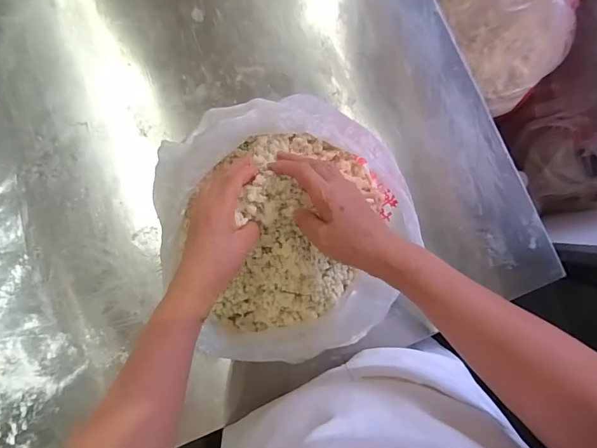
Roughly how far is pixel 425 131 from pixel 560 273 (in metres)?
0.279

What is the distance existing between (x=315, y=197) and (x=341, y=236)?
0.048 meters

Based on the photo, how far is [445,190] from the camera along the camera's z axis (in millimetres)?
583

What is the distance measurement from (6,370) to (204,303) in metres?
0.419

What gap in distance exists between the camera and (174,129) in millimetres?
572

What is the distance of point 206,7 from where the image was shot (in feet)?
1.869

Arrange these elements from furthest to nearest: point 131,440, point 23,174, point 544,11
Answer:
point 544,11 > point 23,174 > point 131,440

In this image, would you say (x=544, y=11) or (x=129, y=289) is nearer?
(x=129, y=289)

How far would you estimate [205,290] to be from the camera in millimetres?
375

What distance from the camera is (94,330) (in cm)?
56.6

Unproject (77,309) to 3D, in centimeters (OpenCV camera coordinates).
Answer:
(-32.3, 12.5, 56.1)

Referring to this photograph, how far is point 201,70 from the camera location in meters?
0.567

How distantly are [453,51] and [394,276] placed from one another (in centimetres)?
38.5

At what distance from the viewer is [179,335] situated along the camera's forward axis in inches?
13.94

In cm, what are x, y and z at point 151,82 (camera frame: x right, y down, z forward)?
(-21.7, -20.8, 56.6)

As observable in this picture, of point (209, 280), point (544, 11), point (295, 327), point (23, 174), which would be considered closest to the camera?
point (209, 280)

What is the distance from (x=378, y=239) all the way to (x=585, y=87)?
0.847m

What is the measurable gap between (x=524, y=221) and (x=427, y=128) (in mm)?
192

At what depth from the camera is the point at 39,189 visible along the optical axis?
560 mm

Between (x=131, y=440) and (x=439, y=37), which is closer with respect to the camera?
(x=131, y=440)

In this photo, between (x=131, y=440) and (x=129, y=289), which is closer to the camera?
(x=131, y=440)

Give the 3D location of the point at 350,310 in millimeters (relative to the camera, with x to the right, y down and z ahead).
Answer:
(61, 104, 480)

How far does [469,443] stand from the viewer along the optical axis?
0.991ft
